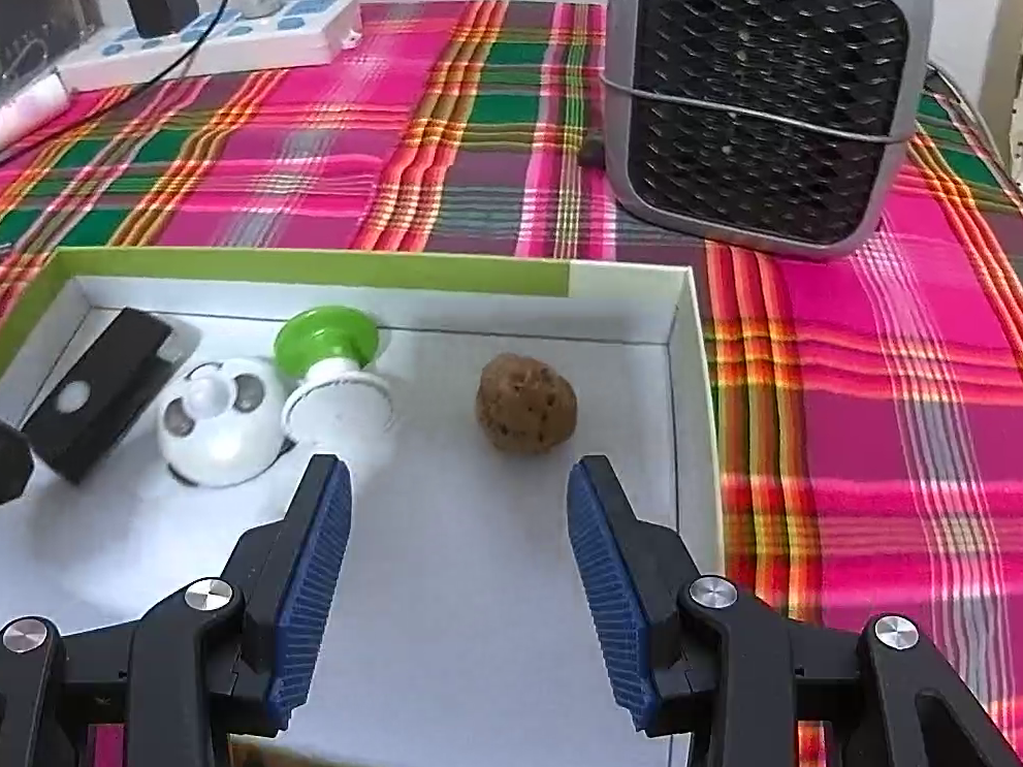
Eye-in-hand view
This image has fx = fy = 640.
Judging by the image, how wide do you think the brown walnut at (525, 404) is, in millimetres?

29

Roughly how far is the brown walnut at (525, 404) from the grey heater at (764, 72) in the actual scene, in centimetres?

13.4

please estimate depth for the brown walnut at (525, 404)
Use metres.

0.172

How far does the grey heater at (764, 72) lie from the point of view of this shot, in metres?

0.182

